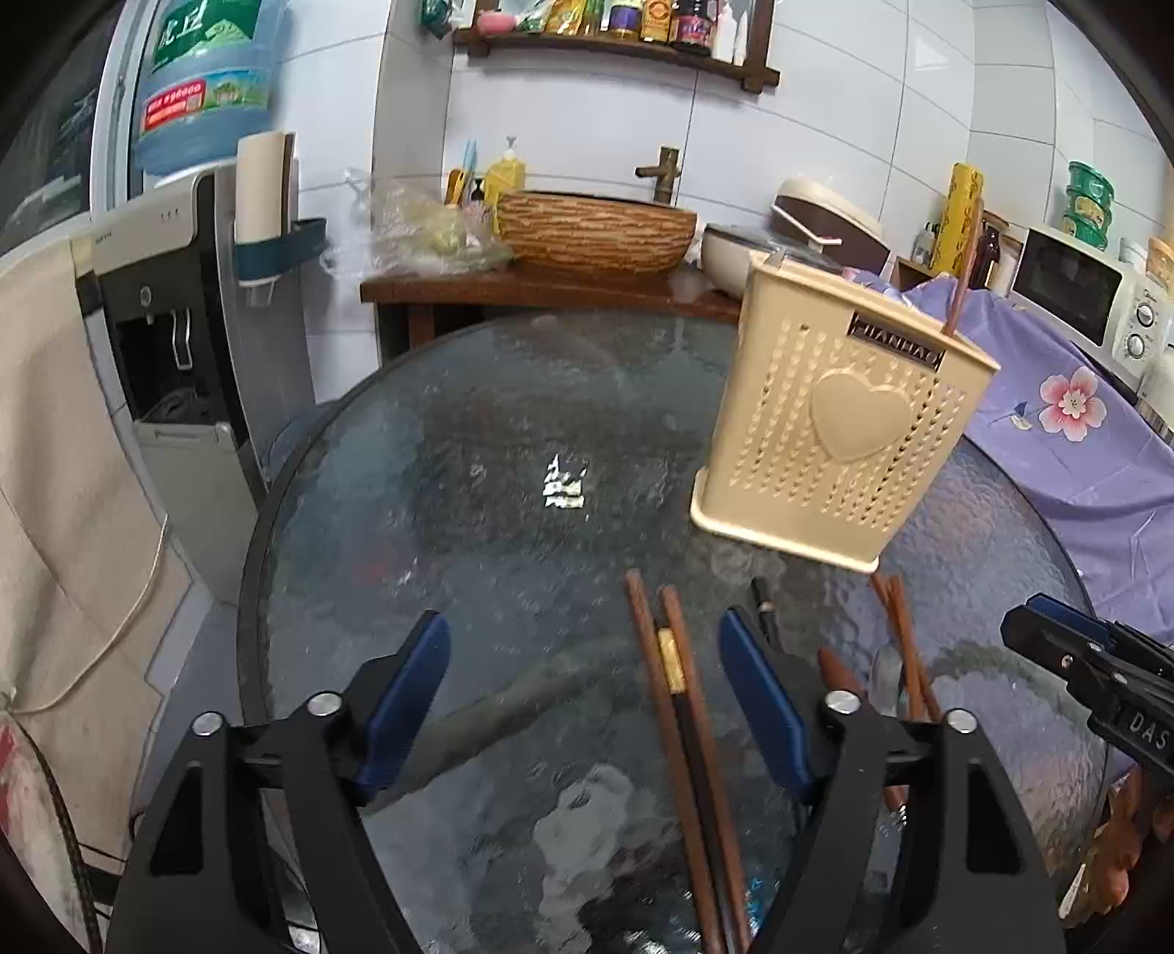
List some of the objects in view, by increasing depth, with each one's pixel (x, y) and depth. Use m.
brown wooden chopstick: [695, 694]; 0.177 m
metal spoon: [886, 680]; 0.179 m
beige plastic utensil holder: [843, 401]; 0.191 m
black chopstick: [765, 609]; 0.216 m
brown woven basin: [571, 232]; 0.642 m
clear plastic bag: [412, 232]; 0.644 m
yellow soap bottle: [508, 174]; 0.840 m

